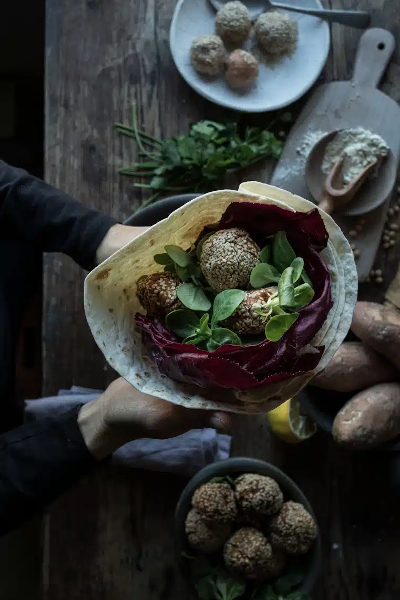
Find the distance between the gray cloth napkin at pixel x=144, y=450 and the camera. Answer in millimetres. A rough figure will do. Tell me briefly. Roughly 902 millimetres from the viewpoint.
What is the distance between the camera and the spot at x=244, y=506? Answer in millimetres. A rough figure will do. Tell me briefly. Estimated at 841 millimetres.
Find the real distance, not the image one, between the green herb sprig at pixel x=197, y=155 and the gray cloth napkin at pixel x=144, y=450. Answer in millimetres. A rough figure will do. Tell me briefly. Close to 324 millimetres.
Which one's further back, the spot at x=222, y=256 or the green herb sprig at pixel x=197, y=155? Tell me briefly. Looks like the green herb sprig at pixel x=197, y=155.
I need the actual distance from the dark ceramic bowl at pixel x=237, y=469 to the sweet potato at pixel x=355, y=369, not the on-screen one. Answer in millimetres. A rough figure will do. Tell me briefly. My estimate is 159 millimetres.
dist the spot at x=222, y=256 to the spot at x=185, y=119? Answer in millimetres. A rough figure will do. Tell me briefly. It's about 356 millimetres.
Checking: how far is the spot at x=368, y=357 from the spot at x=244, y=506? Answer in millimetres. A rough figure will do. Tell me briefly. Around 199 millimetres.
